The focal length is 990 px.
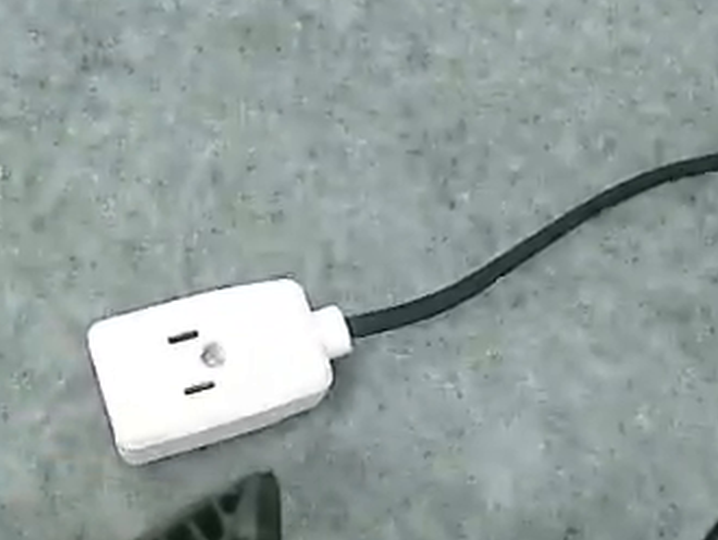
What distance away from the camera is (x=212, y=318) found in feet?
0.704

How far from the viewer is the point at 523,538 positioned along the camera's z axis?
0.225 metres

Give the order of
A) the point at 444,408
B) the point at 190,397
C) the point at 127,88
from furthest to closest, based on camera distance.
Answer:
1. the point at 127,88
2. the point at 444,408
3. the point at 190,397

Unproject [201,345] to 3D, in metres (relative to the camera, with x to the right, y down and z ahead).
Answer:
(-0.034, 0.016, 0.212)

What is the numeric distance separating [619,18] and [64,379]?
0.186 meters

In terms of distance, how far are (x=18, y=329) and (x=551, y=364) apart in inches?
5.05

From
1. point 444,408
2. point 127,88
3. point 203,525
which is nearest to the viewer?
point 203,525

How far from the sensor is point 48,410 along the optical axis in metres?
0.220

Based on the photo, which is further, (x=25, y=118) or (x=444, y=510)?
(x=25, y=118)

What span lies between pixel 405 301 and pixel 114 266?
0.072 meters

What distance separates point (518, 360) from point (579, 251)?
3.6cm

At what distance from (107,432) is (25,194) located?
0.065 meters

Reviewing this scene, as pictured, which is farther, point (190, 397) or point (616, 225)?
point (616, 225)

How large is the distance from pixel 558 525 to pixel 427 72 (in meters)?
0.126

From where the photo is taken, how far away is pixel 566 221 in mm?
261

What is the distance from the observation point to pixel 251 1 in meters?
0.277

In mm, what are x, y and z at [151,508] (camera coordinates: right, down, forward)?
(-46, 53, 214)

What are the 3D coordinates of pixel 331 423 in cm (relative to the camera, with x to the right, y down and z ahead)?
(-0.6, 3.6, 22.9)

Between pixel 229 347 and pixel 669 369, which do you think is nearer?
pixel 229 347

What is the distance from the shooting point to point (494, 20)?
0.287 meters

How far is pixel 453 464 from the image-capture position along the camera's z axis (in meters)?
0.229

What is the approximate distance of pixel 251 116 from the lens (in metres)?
0.262

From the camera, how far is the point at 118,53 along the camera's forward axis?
264 millimetres
